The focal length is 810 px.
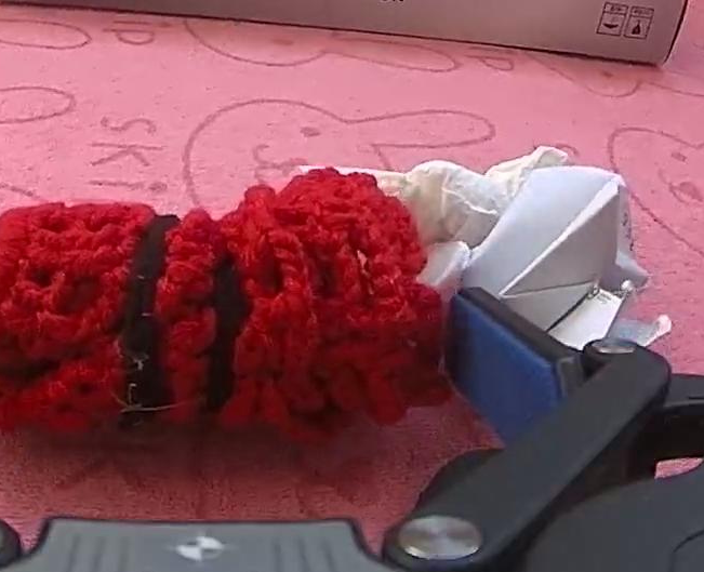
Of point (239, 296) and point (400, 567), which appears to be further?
point (239, 296)

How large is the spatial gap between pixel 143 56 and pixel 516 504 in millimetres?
236

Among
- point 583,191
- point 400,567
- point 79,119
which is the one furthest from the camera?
point 79,119

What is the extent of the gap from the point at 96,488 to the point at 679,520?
11.0 centimetres

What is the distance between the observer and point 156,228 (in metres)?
0.143

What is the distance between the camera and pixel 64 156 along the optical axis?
21.9cm

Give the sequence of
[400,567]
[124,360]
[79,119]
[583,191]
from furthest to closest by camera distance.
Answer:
[79,119]
[583,191]
[124,360]
[400,567]

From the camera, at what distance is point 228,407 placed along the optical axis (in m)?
0.143

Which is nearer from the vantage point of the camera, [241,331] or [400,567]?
[400,567]

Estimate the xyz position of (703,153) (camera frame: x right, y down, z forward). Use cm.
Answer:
(13.6, -4.4, 28.7)

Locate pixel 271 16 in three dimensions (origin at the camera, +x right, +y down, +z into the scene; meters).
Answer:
(-0.030, -0.104, 0.300)

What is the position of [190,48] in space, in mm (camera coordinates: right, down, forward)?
(-57, -85, 278)

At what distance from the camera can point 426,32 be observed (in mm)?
314

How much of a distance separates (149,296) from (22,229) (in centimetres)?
2.9

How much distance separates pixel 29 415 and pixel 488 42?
24.8 centimetres

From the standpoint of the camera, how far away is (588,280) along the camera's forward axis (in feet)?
0.528

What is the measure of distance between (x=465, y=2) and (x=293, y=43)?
7.3cm

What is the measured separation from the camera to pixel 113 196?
209 millimetres

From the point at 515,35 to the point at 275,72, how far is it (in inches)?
4.31

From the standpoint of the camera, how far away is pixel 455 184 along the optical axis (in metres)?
0.178

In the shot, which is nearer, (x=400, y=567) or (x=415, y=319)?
(x=400, y=567)

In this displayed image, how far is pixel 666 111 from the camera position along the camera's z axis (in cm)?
30.8

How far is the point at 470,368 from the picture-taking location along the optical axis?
0.135 meters
